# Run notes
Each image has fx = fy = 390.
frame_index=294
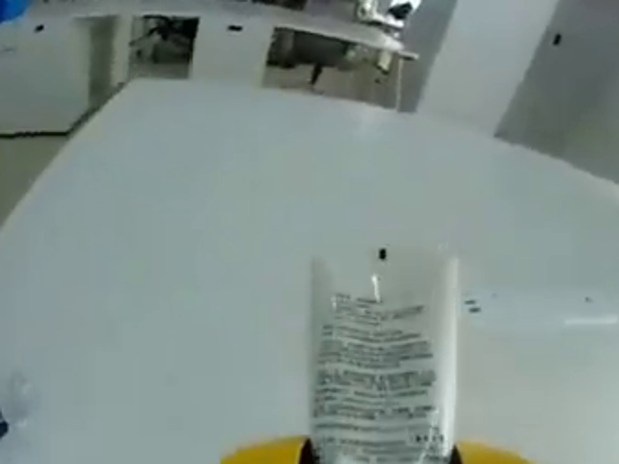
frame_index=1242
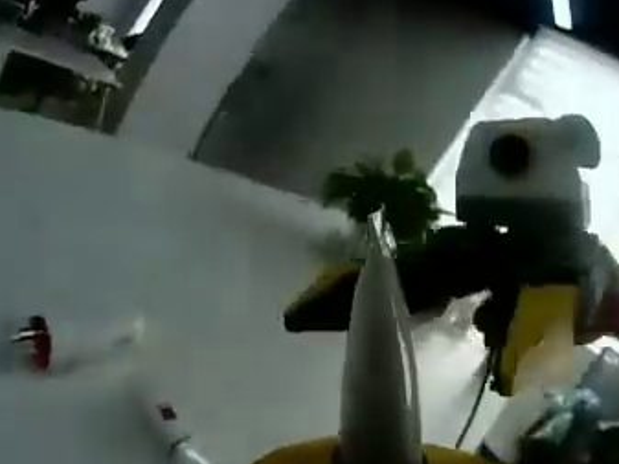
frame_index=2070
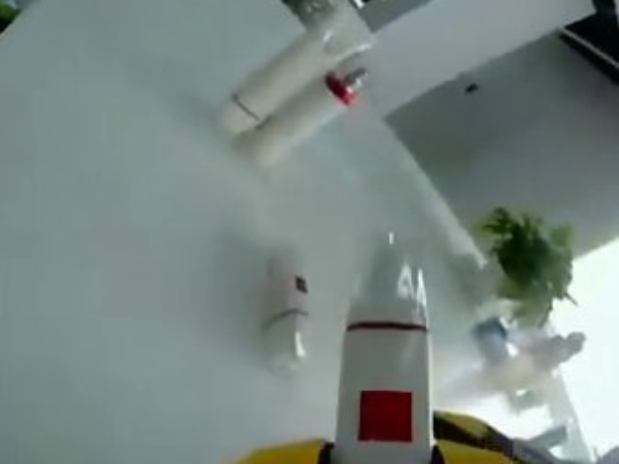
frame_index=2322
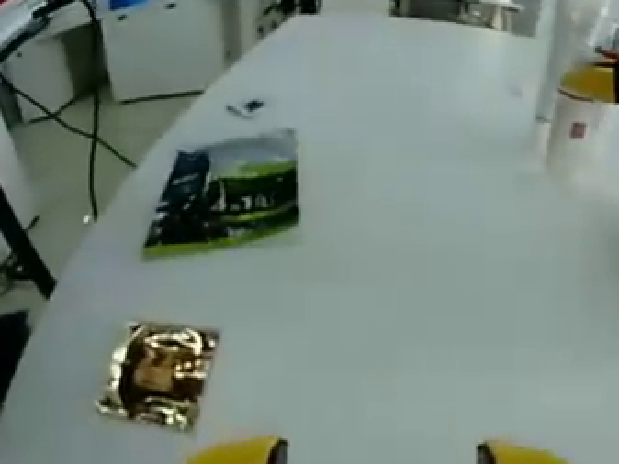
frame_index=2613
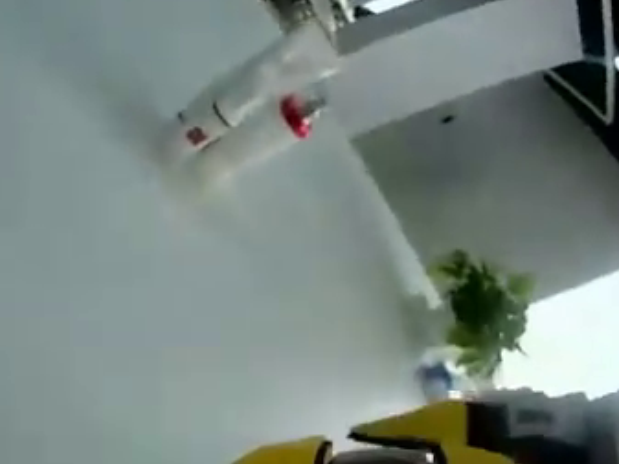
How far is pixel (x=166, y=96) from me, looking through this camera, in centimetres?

40

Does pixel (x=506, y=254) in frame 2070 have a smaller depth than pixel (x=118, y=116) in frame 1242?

Yep

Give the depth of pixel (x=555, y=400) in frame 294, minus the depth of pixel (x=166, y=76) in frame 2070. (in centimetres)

-10

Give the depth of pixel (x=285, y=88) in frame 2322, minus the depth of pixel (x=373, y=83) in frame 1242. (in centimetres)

-229

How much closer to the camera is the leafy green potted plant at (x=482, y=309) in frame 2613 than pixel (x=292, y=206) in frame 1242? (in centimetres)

45

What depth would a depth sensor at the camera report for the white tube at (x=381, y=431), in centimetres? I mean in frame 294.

9

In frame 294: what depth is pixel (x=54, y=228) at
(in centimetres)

34

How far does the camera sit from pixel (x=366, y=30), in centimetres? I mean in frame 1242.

291

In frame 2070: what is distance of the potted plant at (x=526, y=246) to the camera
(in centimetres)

99

